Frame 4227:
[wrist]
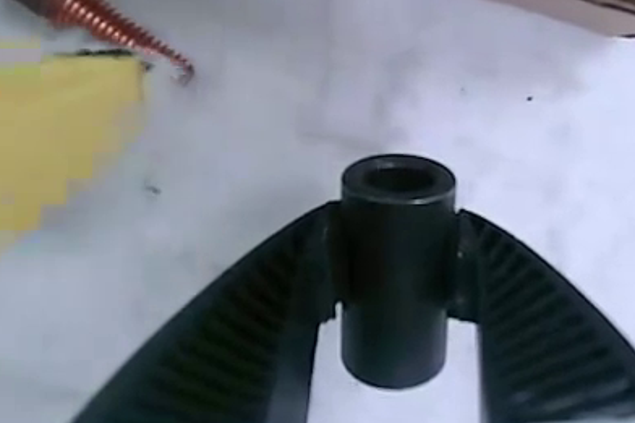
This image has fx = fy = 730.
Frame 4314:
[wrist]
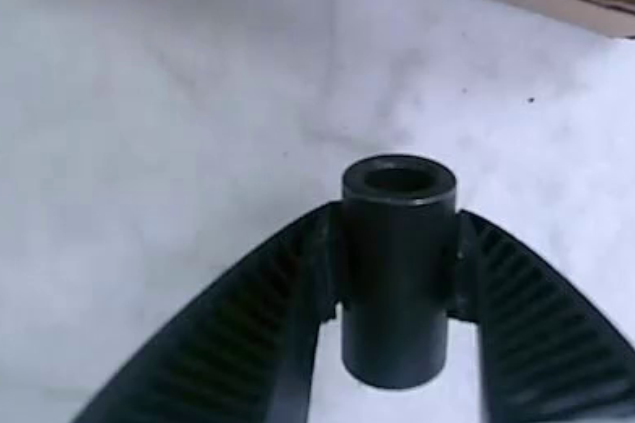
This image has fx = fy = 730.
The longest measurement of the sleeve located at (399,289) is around 1.6 in.
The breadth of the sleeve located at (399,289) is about 0.8 in.
